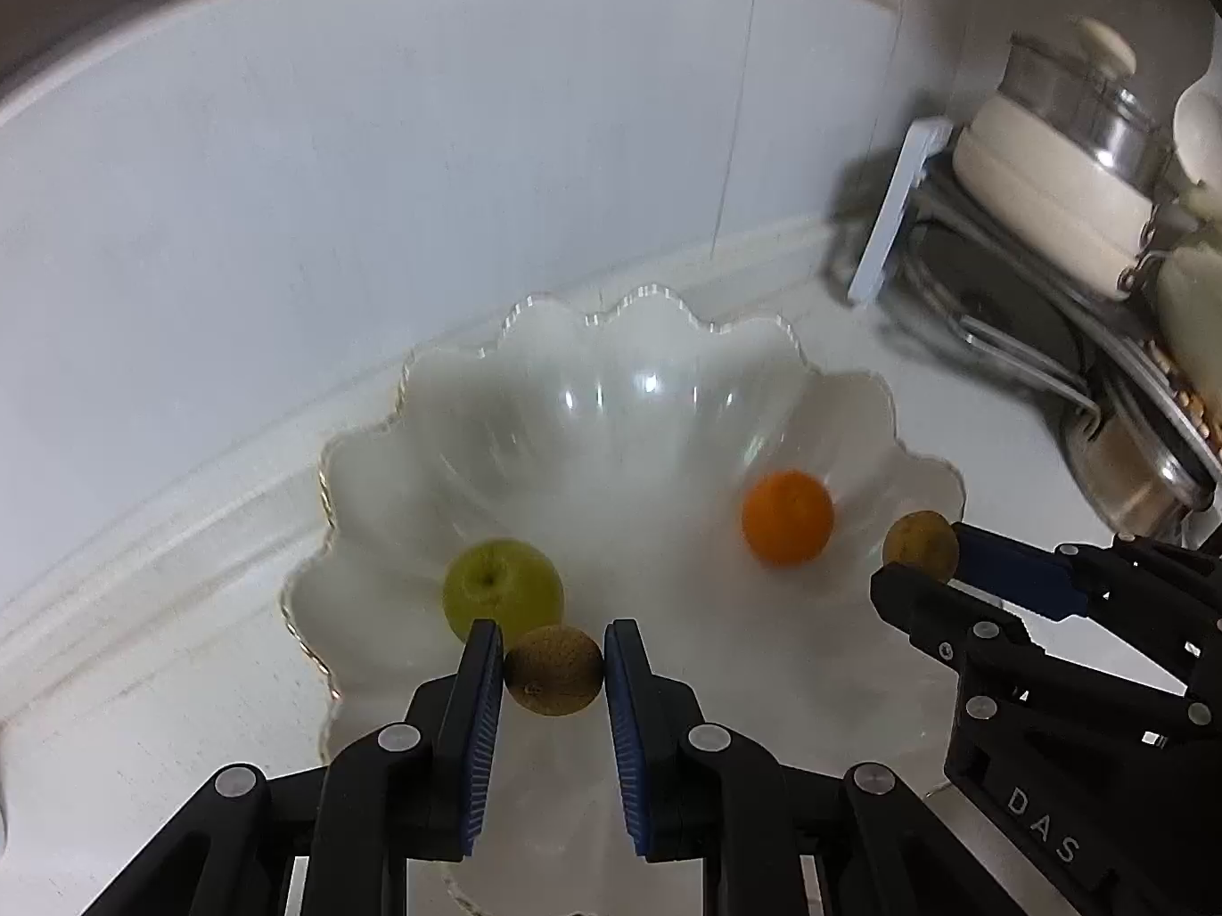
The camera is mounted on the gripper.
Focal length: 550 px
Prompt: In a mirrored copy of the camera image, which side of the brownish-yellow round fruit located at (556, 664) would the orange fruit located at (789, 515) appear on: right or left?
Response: left

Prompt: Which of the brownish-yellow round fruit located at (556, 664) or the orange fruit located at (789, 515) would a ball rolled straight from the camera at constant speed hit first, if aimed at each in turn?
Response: the brownish-yellow round fruit

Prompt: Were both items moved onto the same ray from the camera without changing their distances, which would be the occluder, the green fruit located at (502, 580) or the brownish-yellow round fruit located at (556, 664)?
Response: the brownish-yellow round fruit

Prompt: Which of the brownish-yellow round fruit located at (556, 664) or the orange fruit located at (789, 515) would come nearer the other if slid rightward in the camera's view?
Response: the brownish-yellow round fruit

